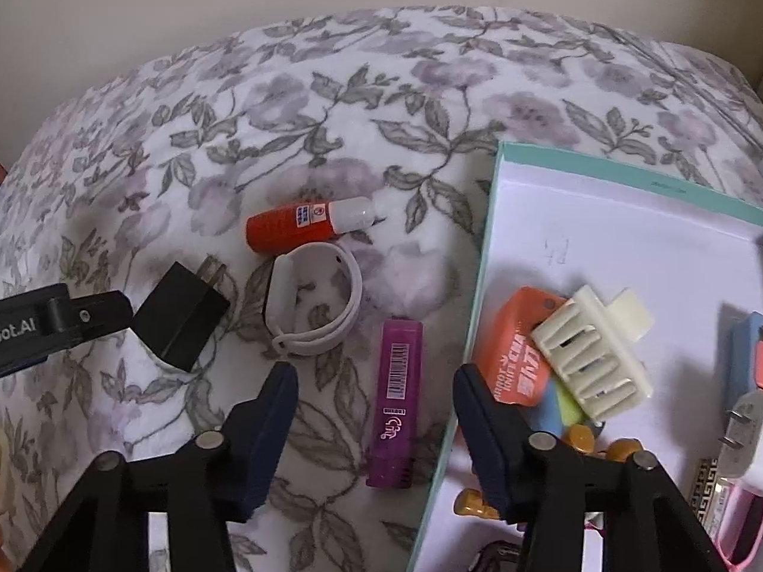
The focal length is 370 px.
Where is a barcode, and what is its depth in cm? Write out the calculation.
Position in the image: (399, 349)
Edge pixels: (395, 399), (400, 343)
Span in pixels = √((400 − 395)² + (399 − 343)²) = 56 px
True span ≈ 2.6 cm
Depth = focal length × true span ÷ span in pixels = 370 × 2.6 ÷ 56 = 17.2 cm
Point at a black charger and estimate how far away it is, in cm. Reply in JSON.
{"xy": [178, 317], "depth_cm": 17.9}
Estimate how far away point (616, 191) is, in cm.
18.2
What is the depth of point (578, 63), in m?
0.25
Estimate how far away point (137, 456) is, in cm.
17.2
